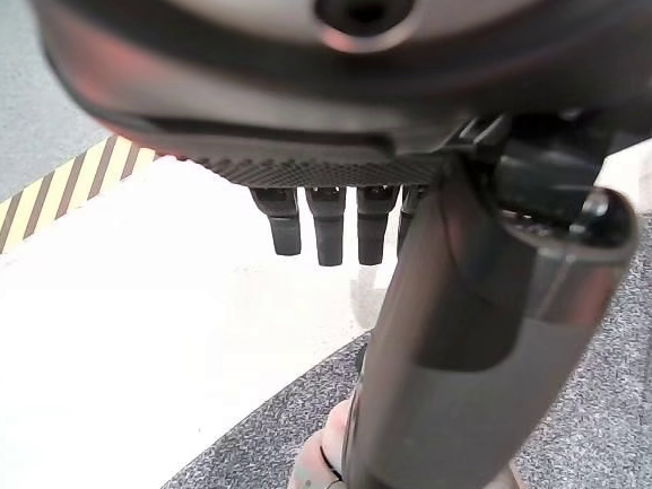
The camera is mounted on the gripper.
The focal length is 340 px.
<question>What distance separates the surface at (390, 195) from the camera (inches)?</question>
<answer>5.2 inches</answer>
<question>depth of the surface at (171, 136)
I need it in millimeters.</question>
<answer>68 millimeters</answer>
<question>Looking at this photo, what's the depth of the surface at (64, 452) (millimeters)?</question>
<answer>536 millimeters</answer>
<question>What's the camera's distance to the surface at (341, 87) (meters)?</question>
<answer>0.053 meters</answer>
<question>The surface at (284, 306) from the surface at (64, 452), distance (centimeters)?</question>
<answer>40.5 centimeters</answer>
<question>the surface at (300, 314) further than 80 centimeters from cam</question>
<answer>no</answer>
